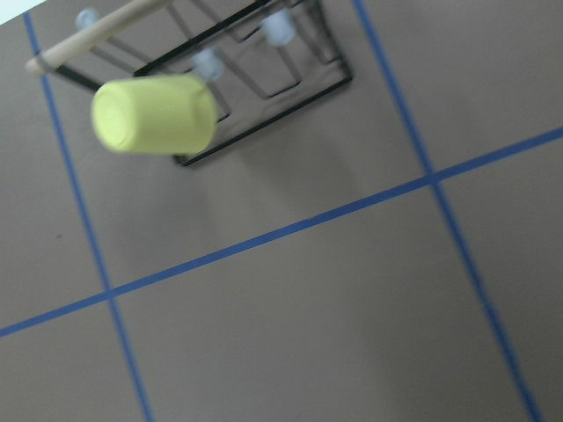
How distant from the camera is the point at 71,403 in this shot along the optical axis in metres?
0.50

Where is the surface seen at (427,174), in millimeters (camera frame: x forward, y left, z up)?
(423, -151, 40)

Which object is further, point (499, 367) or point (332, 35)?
point (332, 35)

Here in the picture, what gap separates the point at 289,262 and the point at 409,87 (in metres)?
0.23

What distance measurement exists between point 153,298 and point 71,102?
27.1 centimetres

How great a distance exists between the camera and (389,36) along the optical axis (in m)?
0.44

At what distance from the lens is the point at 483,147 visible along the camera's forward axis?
414mm

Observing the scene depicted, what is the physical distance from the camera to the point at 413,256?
42.4cm

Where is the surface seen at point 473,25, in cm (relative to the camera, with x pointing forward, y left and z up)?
(42.8, -20.2, 19.7)

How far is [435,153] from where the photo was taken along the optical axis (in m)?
0.42

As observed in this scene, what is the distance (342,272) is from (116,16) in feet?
1.03

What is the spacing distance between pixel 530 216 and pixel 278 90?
295mm

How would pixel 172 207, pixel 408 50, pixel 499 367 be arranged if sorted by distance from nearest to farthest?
1. pixel 499 367
2. pixel 408 50
3. pixel 172 207

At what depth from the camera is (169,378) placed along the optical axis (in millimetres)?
476

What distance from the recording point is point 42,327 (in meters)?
0.51

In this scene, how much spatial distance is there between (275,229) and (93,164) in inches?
9.70

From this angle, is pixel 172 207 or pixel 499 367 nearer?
pixel 499 367

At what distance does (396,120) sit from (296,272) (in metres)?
0.20

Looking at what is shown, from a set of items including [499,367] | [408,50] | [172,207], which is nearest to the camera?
[499,367]

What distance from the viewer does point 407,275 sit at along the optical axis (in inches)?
16.69

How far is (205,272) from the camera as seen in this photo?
471mm

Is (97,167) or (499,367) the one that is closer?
(499,367)

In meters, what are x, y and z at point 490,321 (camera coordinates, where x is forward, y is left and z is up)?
(0.406, -0.208, -0.108)
